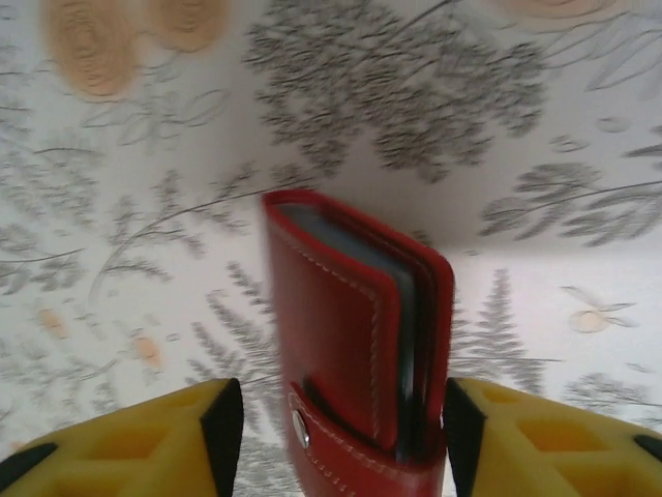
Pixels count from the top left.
Q1. how far is the hand from the card holder at (352,342) at the finger tips
A rough figure will do.
A1. 2 cm.

